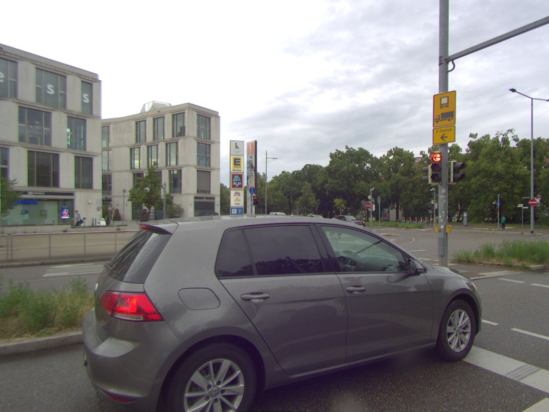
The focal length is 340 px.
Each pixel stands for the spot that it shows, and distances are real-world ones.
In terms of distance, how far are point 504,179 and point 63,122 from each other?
55.1 metres

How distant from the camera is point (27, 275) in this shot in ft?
29.4

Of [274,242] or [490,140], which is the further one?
[490,140]

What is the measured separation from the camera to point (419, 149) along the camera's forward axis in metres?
66.6

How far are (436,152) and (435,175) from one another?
4.07m

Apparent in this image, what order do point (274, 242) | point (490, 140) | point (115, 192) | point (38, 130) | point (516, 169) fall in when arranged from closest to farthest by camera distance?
point (274, 242) → point (38, 130) → point (516, 169) → point (490, 140) → point (115, 192)

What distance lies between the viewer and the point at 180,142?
4876 centimetres

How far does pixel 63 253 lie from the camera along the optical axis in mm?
13002

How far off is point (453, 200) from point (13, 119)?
6374cm

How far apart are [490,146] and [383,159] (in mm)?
26940

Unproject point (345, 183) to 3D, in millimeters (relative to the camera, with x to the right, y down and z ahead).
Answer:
(13253, -3990, 62561)

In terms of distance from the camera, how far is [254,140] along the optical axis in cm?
3951

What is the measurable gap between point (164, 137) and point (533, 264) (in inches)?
1916

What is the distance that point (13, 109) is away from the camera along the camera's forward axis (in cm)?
3208

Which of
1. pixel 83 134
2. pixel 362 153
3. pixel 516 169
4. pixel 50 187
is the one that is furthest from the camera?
pixel 362 153

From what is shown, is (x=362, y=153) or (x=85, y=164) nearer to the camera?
(x=85, y=164)

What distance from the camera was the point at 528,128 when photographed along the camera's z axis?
94.0 ft

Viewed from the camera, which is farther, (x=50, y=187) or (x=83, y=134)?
(x=83, y=134)

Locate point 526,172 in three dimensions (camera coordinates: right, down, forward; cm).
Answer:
(3473, -447, 4615)

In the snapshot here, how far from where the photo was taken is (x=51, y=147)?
34599mm

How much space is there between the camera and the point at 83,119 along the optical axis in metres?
37.3

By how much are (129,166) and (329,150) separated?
118 feet

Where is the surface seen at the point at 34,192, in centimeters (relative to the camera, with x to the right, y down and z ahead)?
(-2346, -127, 3336)
